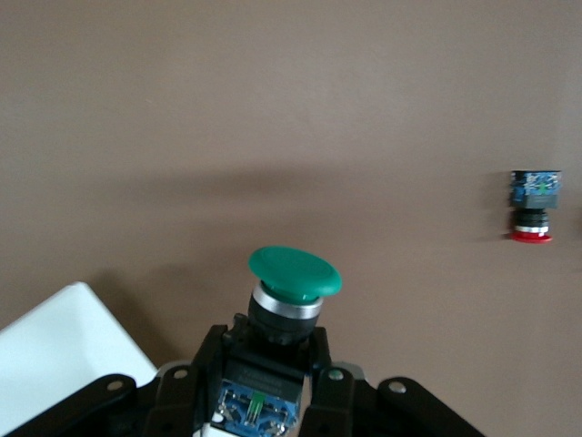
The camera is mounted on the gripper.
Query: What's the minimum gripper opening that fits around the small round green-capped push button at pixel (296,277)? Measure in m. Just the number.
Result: 0.040
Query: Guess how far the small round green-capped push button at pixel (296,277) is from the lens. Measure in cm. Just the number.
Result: 14.4
